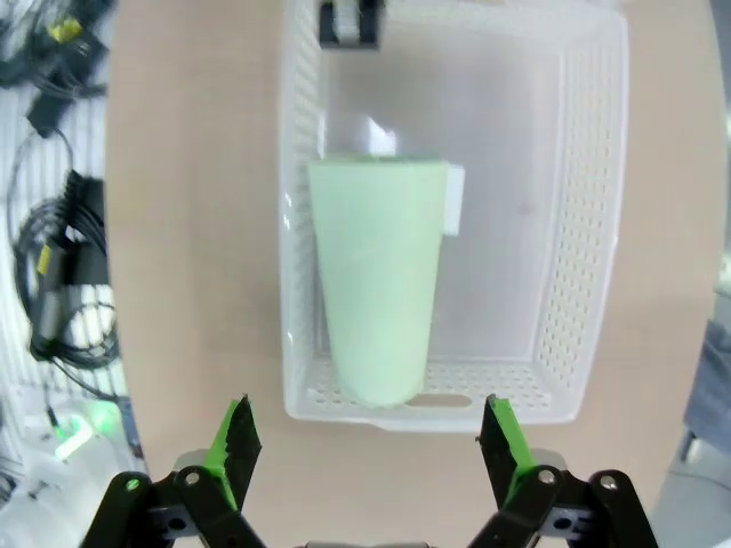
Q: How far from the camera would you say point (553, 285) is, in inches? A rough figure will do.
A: 13 inches
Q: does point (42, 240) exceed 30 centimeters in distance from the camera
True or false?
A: true
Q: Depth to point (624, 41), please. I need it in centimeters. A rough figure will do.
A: 19 centimeters
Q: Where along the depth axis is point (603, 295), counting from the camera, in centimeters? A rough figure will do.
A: 24 centimeters
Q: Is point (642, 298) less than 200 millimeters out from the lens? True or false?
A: false
